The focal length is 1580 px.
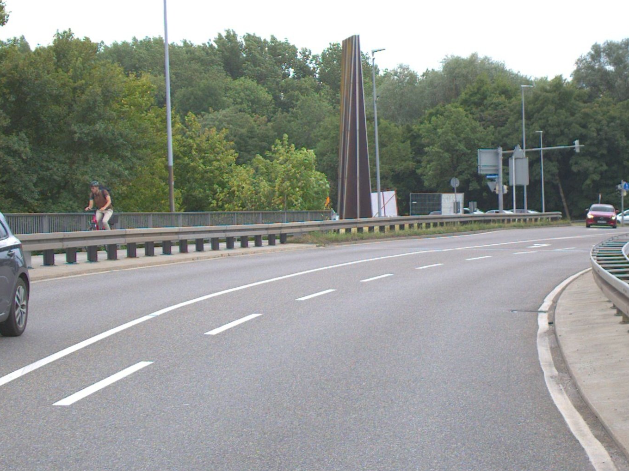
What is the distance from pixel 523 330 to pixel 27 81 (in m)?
30.4

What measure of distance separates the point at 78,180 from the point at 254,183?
30.4 feet

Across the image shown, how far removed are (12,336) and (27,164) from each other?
30182mm

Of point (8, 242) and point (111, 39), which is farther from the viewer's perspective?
point (111, 39)

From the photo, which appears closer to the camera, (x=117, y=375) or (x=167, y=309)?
(x=117, y=375)

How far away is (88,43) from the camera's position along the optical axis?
52.0m

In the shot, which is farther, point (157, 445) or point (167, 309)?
point (167, 309)

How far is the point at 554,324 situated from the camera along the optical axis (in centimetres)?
1868

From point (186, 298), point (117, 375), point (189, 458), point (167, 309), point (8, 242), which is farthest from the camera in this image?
point (186, 298)

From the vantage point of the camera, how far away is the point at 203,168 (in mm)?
62190

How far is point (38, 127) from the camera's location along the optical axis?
45965 mm

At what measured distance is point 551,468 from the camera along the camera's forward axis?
8987mm

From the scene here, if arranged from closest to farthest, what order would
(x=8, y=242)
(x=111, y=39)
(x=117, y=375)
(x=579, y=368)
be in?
(x=117, y=375), (x=579, y=368), (x=8, y=242), (x=111, y=39)

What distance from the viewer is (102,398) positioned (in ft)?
37.9

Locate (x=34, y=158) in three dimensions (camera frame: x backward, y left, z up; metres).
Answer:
(-46.08, 8.13, 2.22)

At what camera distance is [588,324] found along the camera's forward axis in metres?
18.1

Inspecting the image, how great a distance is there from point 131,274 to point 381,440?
60.7 ft

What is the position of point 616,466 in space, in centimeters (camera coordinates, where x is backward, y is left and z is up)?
(-899, -171, -130)

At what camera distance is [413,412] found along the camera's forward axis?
36.8 ft

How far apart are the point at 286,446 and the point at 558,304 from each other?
13413 mm

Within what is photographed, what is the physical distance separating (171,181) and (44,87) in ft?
22.1

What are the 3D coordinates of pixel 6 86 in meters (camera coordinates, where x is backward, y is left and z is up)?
(-47.09, 9.15, 4.42)

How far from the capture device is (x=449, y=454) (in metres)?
9.52
